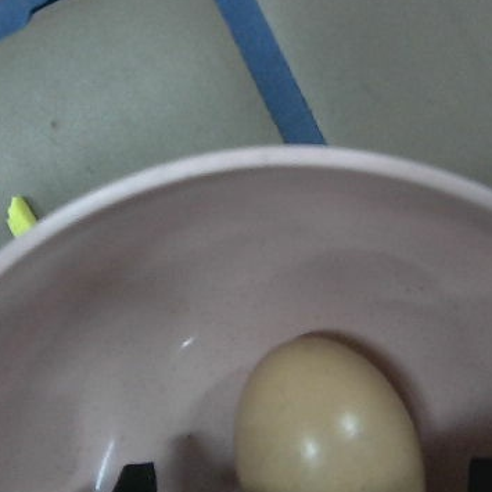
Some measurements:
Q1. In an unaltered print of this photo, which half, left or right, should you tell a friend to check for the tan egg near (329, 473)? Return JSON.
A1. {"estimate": "right"}

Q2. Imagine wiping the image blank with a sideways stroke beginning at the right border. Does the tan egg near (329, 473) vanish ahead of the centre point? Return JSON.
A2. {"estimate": "yes"}

